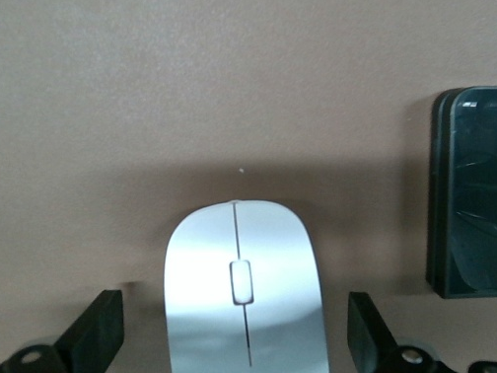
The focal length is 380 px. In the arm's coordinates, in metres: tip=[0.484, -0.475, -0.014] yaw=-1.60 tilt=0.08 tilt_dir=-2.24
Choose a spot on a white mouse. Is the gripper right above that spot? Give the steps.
White mouse: pixel (245, 309)
Where the gripper would land: (236, 300)
Gap right in the image ≈ 0.004 m
Gap up in the image ≈ 0.009 m (as if seen from straight overhead; perspective puts the point's pixel below the landing spot)
Image right, in the arm's axes = (cos(yaw), sin(yaw)) = (cos(-1.60), sin(-1.60)) = (-0.029, -1.000)
Image up, in the arm's axes = (-sin(yaw), cos(yaw)) = (1.000, -0.029)
Move = gap right × image right + gap up × image up = 0.004 × (-0.029, -1.000) + 0.009 × (1.000, -0.029) = (0.009, -0.004) m
Target = tip + move = (0.484, -0.475) + (0.009, -0.004) = (0.493, -0.479) m
Length of the move = √(0.009² + (-0.004)²) = 0.010 m
Lined up (within 0.02 m)? 0.010 < 0.02, so yes
